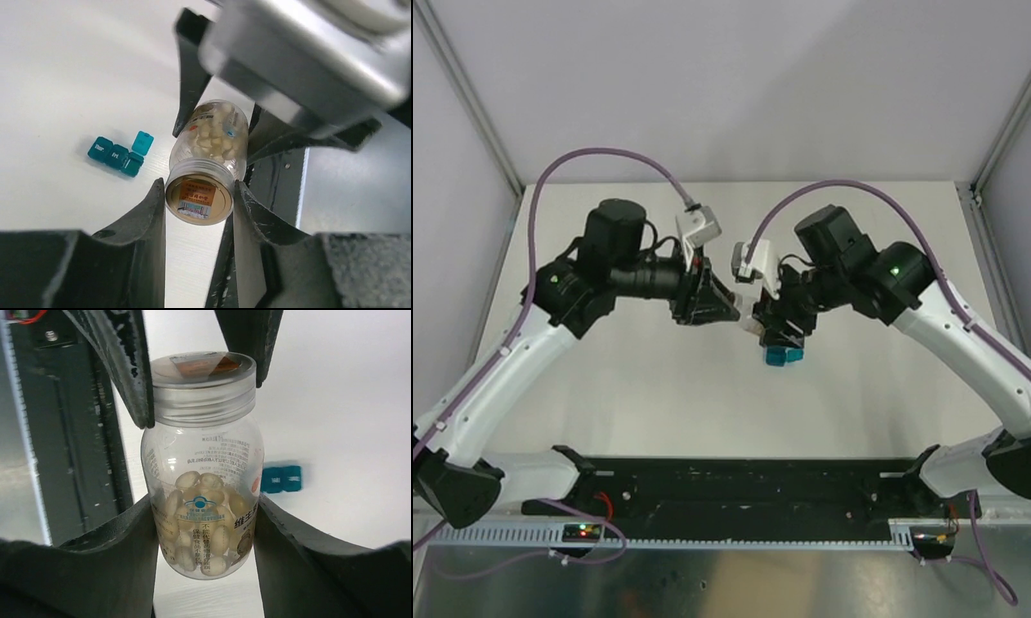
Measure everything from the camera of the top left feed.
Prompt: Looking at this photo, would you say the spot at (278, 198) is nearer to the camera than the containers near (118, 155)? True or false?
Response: false

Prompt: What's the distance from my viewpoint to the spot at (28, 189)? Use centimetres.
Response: 38.8

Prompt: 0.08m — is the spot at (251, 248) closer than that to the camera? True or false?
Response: true

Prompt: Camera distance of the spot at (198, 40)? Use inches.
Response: 4.1

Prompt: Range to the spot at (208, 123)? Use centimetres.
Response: 17.0

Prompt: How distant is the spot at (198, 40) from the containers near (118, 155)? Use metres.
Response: 0.356

